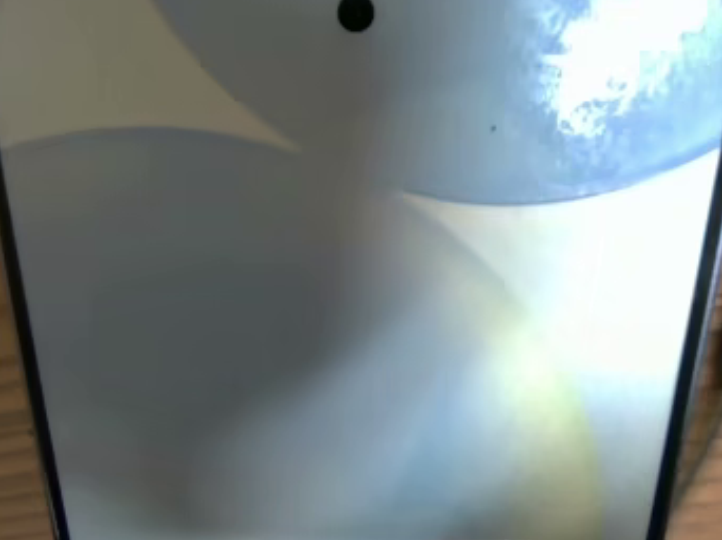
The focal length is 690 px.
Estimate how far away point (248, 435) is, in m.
0.077
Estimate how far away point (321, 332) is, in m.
0.073
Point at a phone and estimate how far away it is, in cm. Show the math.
Pixel: (362, 178)
Opposite edges: (20, 345), (697, 345)
Span in the image = 697 - 20 = 677 px
True span ~ 7.2 cm
Depth = focal length * true span / span in the image = 690 * 7.2 / 677 = 7.3 cm
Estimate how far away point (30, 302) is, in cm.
7.2
